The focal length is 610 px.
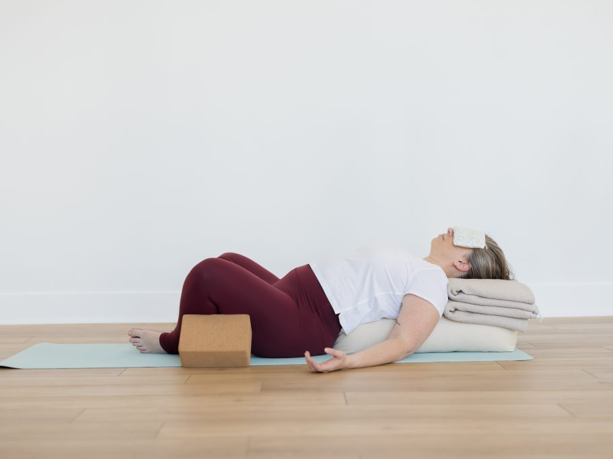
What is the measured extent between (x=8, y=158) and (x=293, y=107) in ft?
5.80

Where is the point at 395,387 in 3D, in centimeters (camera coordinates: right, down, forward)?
(29, 52, 203)

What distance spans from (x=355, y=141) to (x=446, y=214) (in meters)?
0.71

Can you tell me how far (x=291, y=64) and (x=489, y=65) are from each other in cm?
122

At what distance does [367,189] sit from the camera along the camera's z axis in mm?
3745

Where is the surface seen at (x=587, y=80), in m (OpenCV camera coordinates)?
(1.74, -0.92, 3.86)

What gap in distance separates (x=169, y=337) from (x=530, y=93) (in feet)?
8.76

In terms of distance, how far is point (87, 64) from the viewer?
12.2 ft

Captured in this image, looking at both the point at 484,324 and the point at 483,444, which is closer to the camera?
the point at 483,444

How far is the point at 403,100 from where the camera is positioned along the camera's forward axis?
376 cm

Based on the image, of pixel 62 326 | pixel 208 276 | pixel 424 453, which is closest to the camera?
pixel 424 453

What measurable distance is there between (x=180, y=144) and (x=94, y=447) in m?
2.49

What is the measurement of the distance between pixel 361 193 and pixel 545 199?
1.15 metres

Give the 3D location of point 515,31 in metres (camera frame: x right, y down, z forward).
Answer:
(1.28, -1.22, 3.81)

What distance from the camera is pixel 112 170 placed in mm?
3708

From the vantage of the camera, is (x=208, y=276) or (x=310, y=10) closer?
(x=208, y=276)

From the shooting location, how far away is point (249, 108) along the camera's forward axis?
3.73 m

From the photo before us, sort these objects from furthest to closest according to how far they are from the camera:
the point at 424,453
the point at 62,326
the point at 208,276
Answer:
the point at 62,326
the point at 208,276
the point at 424,453

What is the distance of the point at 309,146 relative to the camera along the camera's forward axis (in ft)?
12.2

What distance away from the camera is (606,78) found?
3.87 meters

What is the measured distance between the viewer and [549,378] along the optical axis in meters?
2.18

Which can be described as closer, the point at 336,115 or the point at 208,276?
the point at 208,276

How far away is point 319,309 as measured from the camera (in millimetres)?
2449
